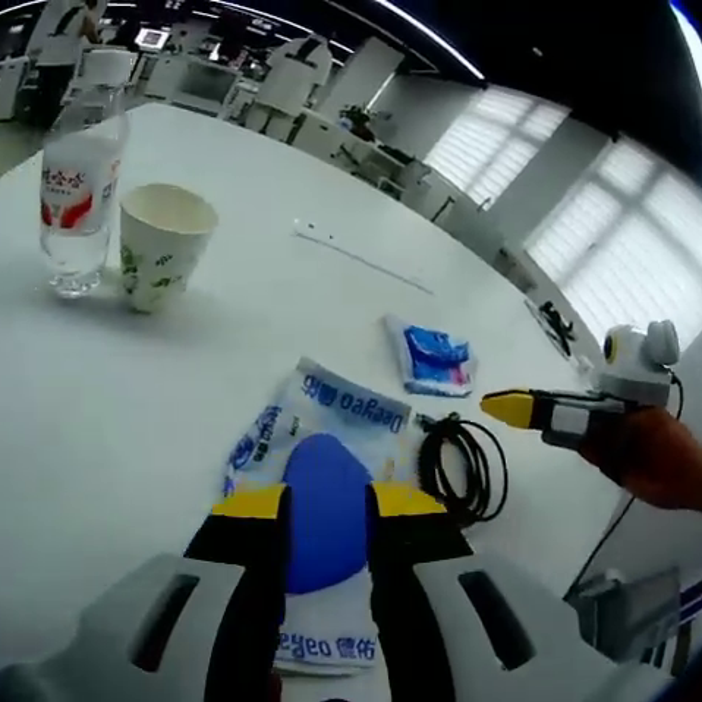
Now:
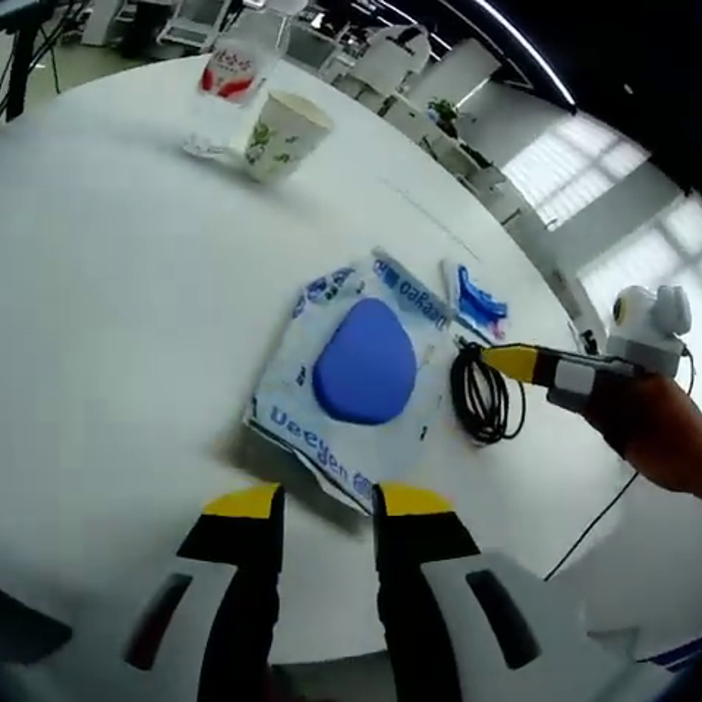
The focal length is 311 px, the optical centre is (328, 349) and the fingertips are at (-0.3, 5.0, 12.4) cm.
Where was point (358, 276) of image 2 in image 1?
[288, 412]
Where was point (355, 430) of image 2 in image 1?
[329, 594]
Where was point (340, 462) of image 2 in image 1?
[319, 638]
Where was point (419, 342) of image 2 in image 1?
[376, 459]
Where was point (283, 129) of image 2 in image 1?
[149, 251]
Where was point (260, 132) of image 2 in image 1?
[126, 257]
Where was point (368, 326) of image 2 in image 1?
[315, 472]
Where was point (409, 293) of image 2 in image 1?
[353, 407]
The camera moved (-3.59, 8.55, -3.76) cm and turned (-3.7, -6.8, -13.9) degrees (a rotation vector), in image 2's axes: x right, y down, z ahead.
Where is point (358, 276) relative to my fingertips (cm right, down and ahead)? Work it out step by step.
Same point in image 1: (288, 412)
Lens distortion: small
Corrected for the turn = (288, 412) rotated by (3.7, 6.8, 13.9) degrees = (314, 384)
Parallax in y = 384 - 276 = 108 px
Pixels from centre = 384 - 349 = 35 px
Depth = (focal length * move down - pixels from centre * move ahead) / parallax = (311 * 8.55 - 35 * (-3.76)) / 108 = (2659.05 - (-131.6)) / 108 = 2790.65 / 108 = 25.8 cm
Right of the camera = (x - centre x) * depth / focal length = (358 - 328) * 25.8 / 311 = 2.5 cm
Down from the camera = (y - centre y) * depth / focal length = (276 - 349) * 25.8 / 311 = -6.1 cm
Offset = (right, down, depth) - fingertips = (2.5, -6.1, 25.8) - (-0.3, 5.0, 12.4) = (2.8, -11.1, 13.4) cm
Is that point where the fingertips would close? no
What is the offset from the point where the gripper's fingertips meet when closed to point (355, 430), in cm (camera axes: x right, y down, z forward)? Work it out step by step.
Same point in image 1: (329, 594)
Lens distortion: too large to triangulate
Depth by eye ~ 18.9 cm
Right of the camera = (x - centre x) * depth / focal length = (355 - 328) * 18.9 / 311 = 1.6 cm
Down from the camera = (y - centre y) * depth / focal length = (430 - 349) * 18.9 / 311 = 4.9 cm
Offset = (right, down, depth) - fingertips = (1.6, 4.9, 18.9) - (-0.3, 5.0, 12.4) = (1.9, -0.1, 6.5) cm
Is that point where the fingertips would close? no
